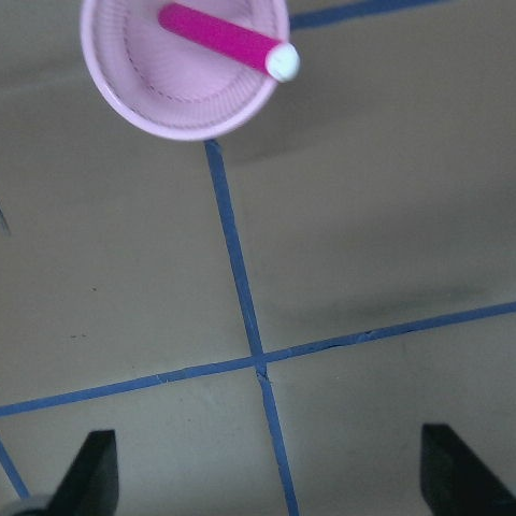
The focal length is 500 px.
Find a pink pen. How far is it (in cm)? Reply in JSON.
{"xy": [273, 56], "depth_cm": 21.2}
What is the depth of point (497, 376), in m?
0.435
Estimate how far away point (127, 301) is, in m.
0.385
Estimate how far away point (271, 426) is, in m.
0.445
